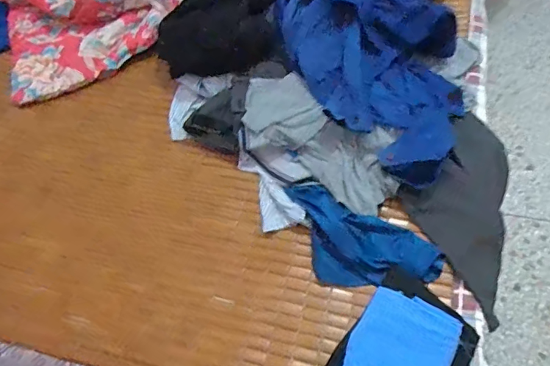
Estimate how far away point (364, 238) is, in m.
0.79
